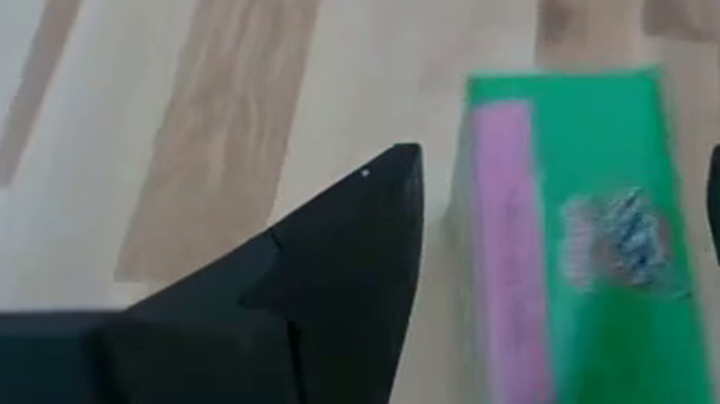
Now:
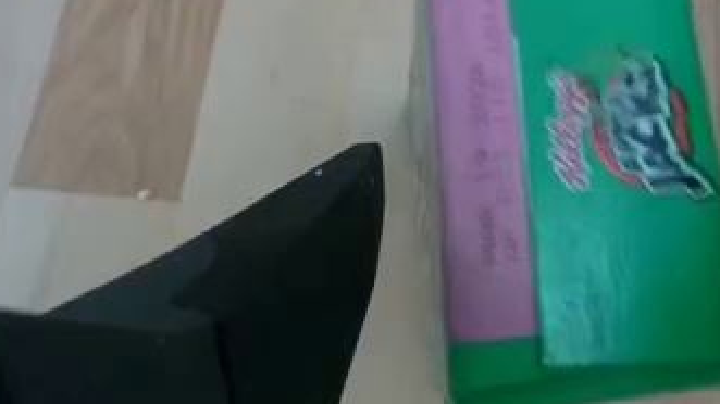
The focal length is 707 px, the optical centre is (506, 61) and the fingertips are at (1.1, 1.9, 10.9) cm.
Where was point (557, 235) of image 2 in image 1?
[567, 326]
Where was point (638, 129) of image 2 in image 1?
[633, 240]
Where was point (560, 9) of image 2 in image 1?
[574, 151]
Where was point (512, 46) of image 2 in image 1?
[536, 179]
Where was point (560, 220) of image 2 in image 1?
[569, 314]
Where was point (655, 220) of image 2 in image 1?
[643, 313]
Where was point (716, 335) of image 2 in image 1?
out of view
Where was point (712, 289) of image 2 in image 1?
[687, 368]
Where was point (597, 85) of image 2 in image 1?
[602, 208]
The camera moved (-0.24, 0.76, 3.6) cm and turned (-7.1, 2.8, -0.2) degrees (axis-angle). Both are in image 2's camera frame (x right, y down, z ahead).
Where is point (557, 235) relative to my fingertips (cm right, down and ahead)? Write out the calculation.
In image 1: (567, 326)
Lens distortion: small
With the camera's turn undone = (567, 326) rotated by (7.1, -2.8, 0.2) degrees = (530, 230)
Disparity in x = 530 - 557 = -27 px
Pixels from centre = 530 - 506 = 24 px
Depth = (focal length × move right - pixels from centre × move ahead) / disparity = (707 × (-0.24) - 24 × 3.6) / (-27) = (-169.68 - 86.4) / (-27) = -256.08 / (-27) = 9.5 cm
Right of the camera = (x - centre x) × depth / focal length = (557 - 506) × 9.5 / 707 = 0.7 cm
Down from the camera = (y - centre y) × depth / focal length = (235 - 61) × 9.5 / 707 = 2.3 cm
From the fingertips = (right, down, depth) - fingertips = (0.7, 2.3, 9.5) - (1.1, 1.9, 10.9) = (-0.4, 0.4, -1.4) cm
Would the fingertips close on that exact spot? yes
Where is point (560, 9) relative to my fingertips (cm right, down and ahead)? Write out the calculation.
In image 1: (574, 151)
Lens distortion: small
With the camera's turn undone = (574, 151) rotated by (7.1, -2.8, 0.2) degrees = (539, 63)
Disparity in y = 63 - 9 = 54 px
Pixels from centre = 63 - 61 = 2 px
Depth = (focal length × move down - pixels from centre × move ahead) / disparity = (707 × 0.76 - 2 × 3.6) / 54 = (537.32 - 7.2) / 54 = 530.12 / 54 = 9.8 cm
Right of the camera = (x - centre x) × depth / focal length = (560 - 506) × 9.8 / 707 = 0.7 cm
Down from the camera = (y - centre y) × depth / focal length = (9 - 61) × 9.8 / 707 = -0.7 cm
From the fingertips = (right, down, depth) - fingertips = (0.7, -0.7, 9.8) - (1.1, 1.9, 10.9) = (-0.4, -2.6, -1.1) cm
Would the fingertips close on that exact spot? no
